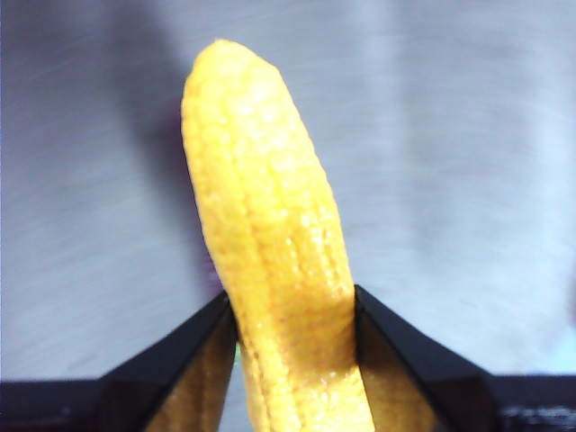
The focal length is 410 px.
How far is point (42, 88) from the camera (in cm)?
22.7
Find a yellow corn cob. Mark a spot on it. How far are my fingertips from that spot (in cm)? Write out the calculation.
Where the fingertips would meet: at (294, 299), depth ≈ 13.3 cm
Yellow corn cob: at (271, 220), depth ≈ 16.1 cm
Forward = object depth - fingertip depth = 16.1 - 13.3 = 2.8 cm
Right of the fingertips ≈ -0.9 cm
Down from the fingertips ≈ -2.6 cm
Total distance = sqrt(forward^2 + right^2 + down^2) = sqrt(2.8^2 + (-0.9)^2 + (-2.6)^2) = 3.9 cm
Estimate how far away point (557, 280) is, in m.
0.500
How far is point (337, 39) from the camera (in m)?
0.320
